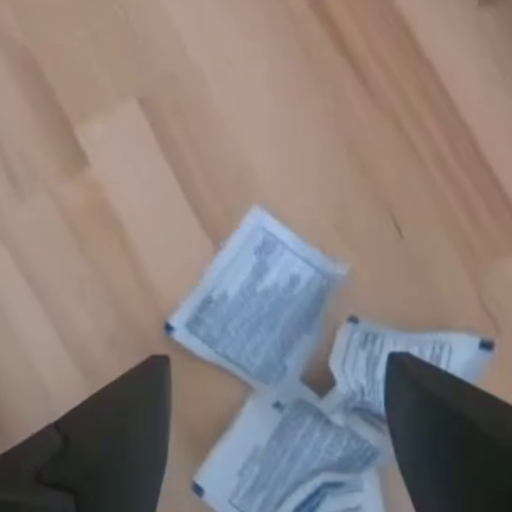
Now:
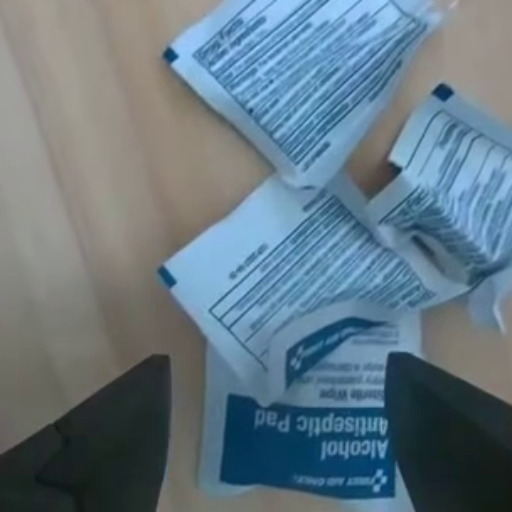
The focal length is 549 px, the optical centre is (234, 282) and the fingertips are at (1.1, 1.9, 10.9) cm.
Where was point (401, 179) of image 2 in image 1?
[341, 378]
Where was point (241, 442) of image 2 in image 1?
out of view
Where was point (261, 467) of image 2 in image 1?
out of view
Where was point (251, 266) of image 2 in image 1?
[251, 464]
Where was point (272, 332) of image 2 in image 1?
[273, 508]
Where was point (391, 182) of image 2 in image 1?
[335, 382]
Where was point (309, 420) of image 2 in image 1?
out of view
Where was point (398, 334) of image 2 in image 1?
[363, 484]
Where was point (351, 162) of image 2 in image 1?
[304, 375]
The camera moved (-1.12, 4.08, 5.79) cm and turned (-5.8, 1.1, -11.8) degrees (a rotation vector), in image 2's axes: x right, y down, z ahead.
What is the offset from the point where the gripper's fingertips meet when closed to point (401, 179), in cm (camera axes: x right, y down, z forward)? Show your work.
Match in image 1: (341, 378)
Lens distortion: small
With the camera's turn undone = (341, 378) rotated by (5.8, -1.1, 11.8) degrees = (313, 340)
Shift in y = 340 - 179 = 161 px
Pixels from centre = 340 - 282 = 58 px
Depth = (focal length * move down - pixels from centre * move ahead) / shift = (549 * 4.08 - 58 * 5.79) / 161 = (2239.92 - 335.82) / 161 = 1904.1 / 161 = 11.8 cm
Right of the camera = (x - centre x) * depth / focal length = (401 - 234) * 11.8 / 549 = 3.6 cm
Down from the camera = (y - centre y) * depth / focal length = (179 - 282) * 11.8 / 549 = -2.2 cm
From the fingertips = (right, down, depth) - fingertips = (3.6, -2.2, 11.8) - (1.1, 1.9, 10.9) = (2.5, -4.1, 0.9) cm
Between the fingers? no
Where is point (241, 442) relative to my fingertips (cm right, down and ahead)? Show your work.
Match in image 1: out of view, so can't triangulate
Estimated depth ~ 12.2 cm
Right of the camera = (x - centre x) * depth / focal length = (241 - 234) * 12.2 / 549 = 0.2 cm
Down from the camera = (y - centre y) * depth / focal length = (442 - 282) * 12.2 / 549 = 3.6 cm
From the fingertips = (right, down, depth) - fingertips = (0.2, 3.6, 12.2) - (1.1, 1.9, 10.9) = (-0.9, 1.7, 1.3) cm
Between the fingers? no
